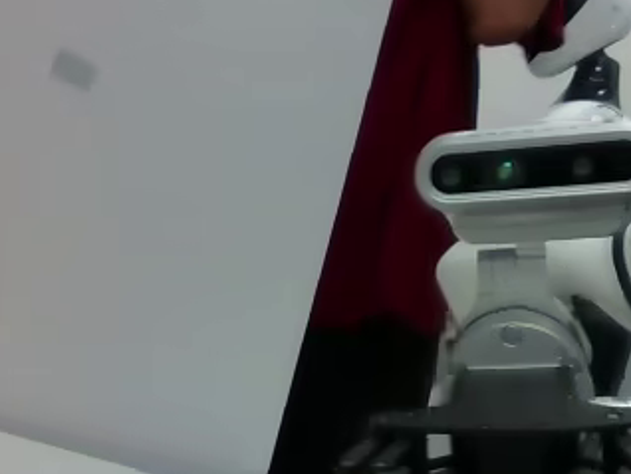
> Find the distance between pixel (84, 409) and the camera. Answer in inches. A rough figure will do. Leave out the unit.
34
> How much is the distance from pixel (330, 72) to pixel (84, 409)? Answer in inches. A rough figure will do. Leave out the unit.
12
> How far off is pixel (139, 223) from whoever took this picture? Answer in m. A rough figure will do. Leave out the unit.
0.84
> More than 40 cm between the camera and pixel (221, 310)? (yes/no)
Yes.
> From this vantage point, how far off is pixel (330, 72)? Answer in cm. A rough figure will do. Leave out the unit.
83
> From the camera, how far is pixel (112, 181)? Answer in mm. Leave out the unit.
842
